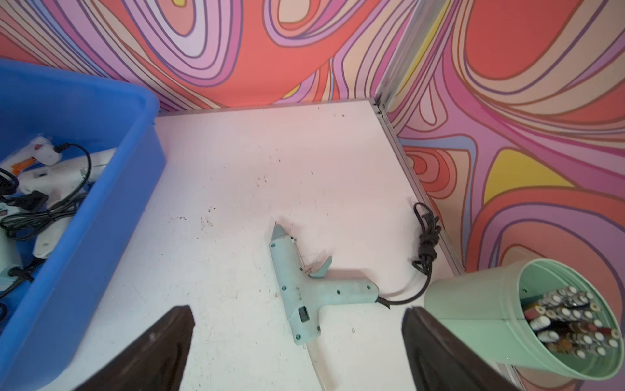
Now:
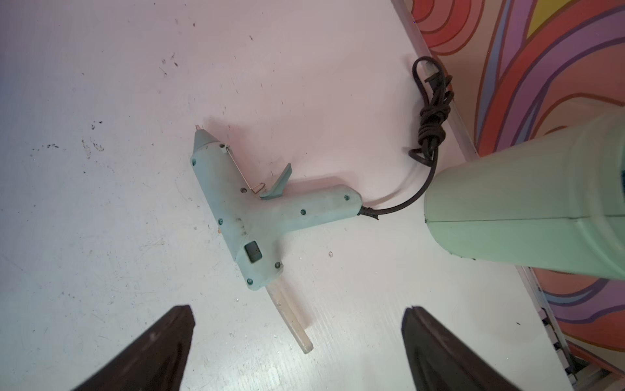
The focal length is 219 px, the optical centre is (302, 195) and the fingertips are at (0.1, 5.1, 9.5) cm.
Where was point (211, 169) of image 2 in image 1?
[284, 251]
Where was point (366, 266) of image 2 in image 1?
[380, 345]
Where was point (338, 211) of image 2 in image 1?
[362, 296]
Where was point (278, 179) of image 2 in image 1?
[322, 265]
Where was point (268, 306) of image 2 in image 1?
[304, 363]
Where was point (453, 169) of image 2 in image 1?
[443, 280]
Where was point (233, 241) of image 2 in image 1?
[291, 303]
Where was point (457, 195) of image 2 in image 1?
[446, 299]
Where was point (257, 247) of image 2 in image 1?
[306, 311]
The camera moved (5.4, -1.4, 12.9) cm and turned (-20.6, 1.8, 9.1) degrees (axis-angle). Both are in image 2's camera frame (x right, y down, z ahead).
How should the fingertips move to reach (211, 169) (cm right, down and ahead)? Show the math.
Match in image 1: (284, 251)
Lens distortion: small
Without the rotation = (284, 251) rotated by (20.6, -1.8, -9.1) degrees = (280, 174)
Disparity in x = 280 - 211 = 69 px
Pixels from centre = 280 - 302 = -22 px
Depth = (focal length × move right - pixels from centre × move ahead) / disparity = (219 × 5.4 - (-22) × 12.9) / 69 = (1182.6 - (-283.8)) / 69 = 1466.4 / 69 = 21.3 cm
Right of the camera ≈ -8.7 cm
Down from the camera ≈ -2.3 cm
From the fingertips = (right, down, depth) - fingertips = (-8.7, -2.3, 21.3) - (0.1, 5.1, 9.5) = (-8.8, -7.4, 11.8) cm
Between the fingers? no
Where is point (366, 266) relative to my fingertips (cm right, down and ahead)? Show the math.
Match in image 1: (380, 345)
Lens distortion: small, but non-square pixels can throw off triangulation
Depth by eye ≈ 25.4 cm
Right of the camera ≈ 7.5 cm
Down from the camera ≈ 7.7 cm
From the fingertips = (right, down, depth) - fingertips = (7.5, 7.7, 25.4) - (0.1, 5.1, 9.5) = (7.4, 2.6, 15.9) cm
Between the fingers? no
